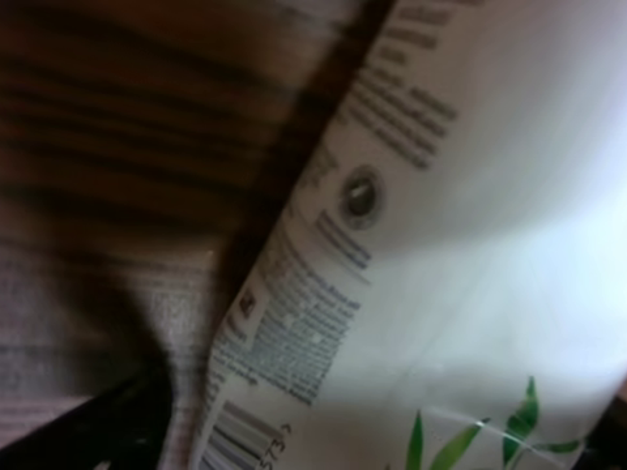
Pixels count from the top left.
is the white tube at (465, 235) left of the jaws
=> No
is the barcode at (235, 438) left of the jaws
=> Yes
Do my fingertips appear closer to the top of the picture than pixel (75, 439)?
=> Yes
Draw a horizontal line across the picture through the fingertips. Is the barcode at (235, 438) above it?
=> No
